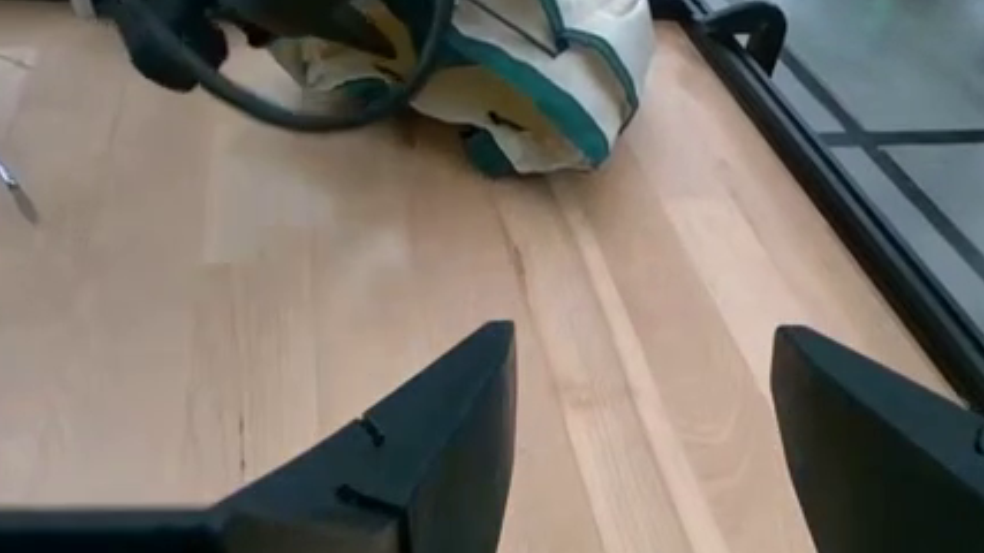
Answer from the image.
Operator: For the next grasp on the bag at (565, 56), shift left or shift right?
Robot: left
